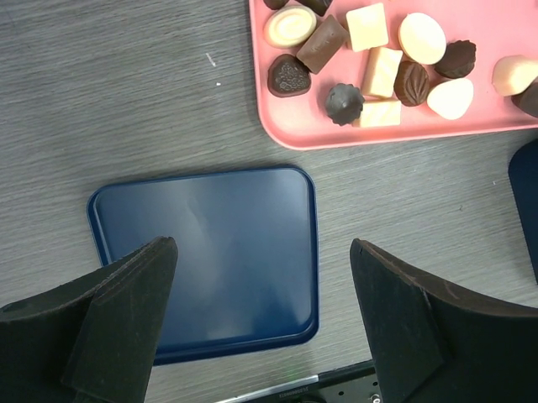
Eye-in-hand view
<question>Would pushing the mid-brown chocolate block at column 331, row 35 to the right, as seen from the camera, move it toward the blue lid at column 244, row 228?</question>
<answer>No.</answer>
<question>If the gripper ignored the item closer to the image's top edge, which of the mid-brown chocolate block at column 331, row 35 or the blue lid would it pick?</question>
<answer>The blue lid.</answer>
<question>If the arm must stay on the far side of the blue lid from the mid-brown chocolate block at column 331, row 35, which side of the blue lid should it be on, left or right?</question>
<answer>Left.</answer>
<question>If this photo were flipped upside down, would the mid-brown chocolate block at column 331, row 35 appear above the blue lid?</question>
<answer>No.</answer>
